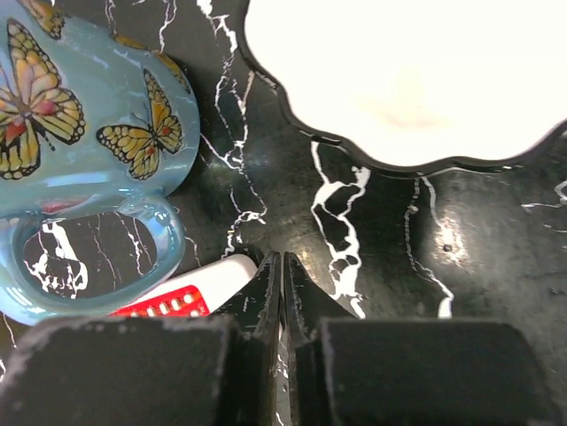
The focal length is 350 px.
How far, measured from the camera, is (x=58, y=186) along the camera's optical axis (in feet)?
0.372

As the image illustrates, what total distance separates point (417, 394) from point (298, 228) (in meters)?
0.149

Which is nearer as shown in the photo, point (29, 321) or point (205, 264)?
point (29, 321)

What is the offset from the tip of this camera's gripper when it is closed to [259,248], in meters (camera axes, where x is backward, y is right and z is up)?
(-0.040, -0.013, 0.002)

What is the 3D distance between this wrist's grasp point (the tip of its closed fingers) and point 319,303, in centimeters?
6.0

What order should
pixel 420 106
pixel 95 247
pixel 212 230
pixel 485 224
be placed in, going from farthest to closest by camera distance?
1. pixel 95 247
2. pixel 212 230
3. pixel 485 224
4. pixel 420 106

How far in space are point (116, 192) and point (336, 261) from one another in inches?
4.19

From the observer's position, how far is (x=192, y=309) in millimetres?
190

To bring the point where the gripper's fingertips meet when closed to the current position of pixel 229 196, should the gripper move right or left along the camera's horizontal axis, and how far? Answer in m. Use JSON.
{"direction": "left", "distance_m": 0.029}

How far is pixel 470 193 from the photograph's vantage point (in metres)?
0.149

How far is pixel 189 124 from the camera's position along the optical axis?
0.171 m

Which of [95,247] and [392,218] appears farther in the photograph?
[95,247]

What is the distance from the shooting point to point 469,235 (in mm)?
153

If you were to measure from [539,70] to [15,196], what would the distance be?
0.158m

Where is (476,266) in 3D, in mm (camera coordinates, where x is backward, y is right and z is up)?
(-154, 85, -22)

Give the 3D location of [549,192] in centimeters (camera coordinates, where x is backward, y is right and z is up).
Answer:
(-14.0, 10.7, 1.0)

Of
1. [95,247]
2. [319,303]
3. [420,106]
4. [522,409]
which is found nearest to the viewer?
[522,409]

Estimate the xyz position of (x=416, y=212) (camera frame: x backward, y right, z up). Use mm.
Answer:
(-158, 59, 2)

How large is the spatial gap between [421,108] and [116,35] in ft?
0.405

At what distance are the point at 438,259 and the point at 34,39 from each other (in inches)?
6.78

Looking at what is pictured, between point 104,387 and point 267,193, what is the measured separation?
0.154 metres

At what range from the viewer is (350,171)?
16.5 cm

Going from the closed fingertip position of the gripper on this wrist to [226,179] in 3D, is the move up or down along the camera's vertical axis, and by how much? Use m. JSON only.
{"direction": "up", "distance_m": 0.039}

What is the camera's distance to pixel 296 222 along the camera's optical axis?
0.588 ft

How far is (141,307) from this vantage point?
0.203 m

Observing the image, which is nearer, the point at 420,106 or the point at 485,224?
the point at 420,106

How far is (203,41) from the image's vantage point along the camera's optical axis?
0.179 m
